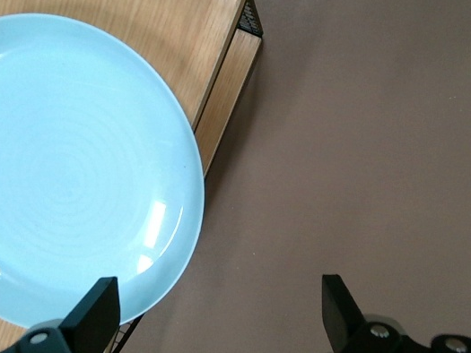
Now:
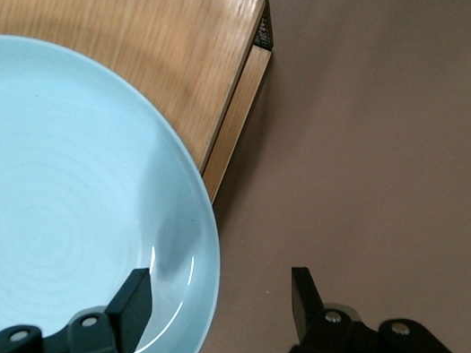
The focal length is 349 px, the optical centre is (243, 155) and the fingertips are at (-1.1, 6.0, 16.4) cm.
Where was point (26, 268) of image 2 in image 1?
[50, 205]
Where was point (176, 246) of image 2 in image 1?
[171, 187]
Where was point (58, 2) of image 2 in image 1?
out of view
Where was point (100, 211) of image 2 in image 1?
[111, 160]
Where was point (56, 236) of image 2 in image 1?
[74, 180]
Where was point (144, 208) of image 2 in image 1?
[146, 157]
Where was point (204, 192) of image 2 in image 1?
[195, 144]
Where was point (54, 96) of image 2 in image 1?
[77, 64]
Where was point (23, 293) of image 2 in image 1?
[48, 225]
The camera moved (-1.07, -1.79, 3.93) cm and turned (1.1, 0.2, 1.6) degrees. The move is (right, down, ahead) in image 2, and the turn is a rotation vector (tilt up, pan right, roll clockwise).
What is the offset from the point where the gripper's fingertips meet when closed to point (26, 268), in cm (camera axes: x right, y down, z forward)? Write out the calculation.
Match in image 1: (50, 205)
Lens distortion: small
With the camera's turn undone = (50, 205) rotated by (-1.1, -0.2, -1.6) degrees = (49, 217)
Disparity in y = 217 - 268 = -51 px
Pixels from centre = 217 - 155 = 62 px
Depth = (focal length * move down - pixels from centre * move ahead) / disparity = (349 * (-1.79) - 62 * 3.93) / (-51) = (-624.71 - 243.66) / (-51) = -868.37 / (-51) = 17.0 cm
Right of the camera: about -10.7 cm
Down from the camera: about 5.6 cm
From the fingertips = (right, down, depth) - fingertips = (-10.7, 5.6, 17.0) - (-1.1, 6.0, 16.4) = (-9.6, -0.4, 0.6) cm
Between the fingers? no
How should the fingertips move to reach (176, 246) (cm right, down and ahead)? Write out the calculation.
Match in image 1: (171, 187)
Lens distortion: small
With the camera's turn undone = (171, 187) rotated by (-1.1, -0.2, -1.6) degrees = (171, 196)
Disparity in y = 196 - 246 = -50 px
Pixels from centre = 196 - 155 = 41 px
Depth = (focal length * move down - pixels from centre * move ahead) / disparity = (349 * (-1.79) - 41 * 3.93) / (-50) = (-624.71 - 161.13) / (-50) = -785.84 / (-50) = 15.7 cm
Right of the camera = (x - centre x) * depth / focal length = (176 - 243) * 15.7 / 349 = -3.0 cm
Down from the camera = (y - centre y) * depth / focal length = (246 - 155) * 15.7 / 349 = 4.1 cm
From the fingertips = (right, down, depth) - fingertips = (-3.0, 4.1, 15.7) - (-1.1, 6.0, 16.4) = (-1.9, -1.9, -0.7) cm
Between the fingers? no
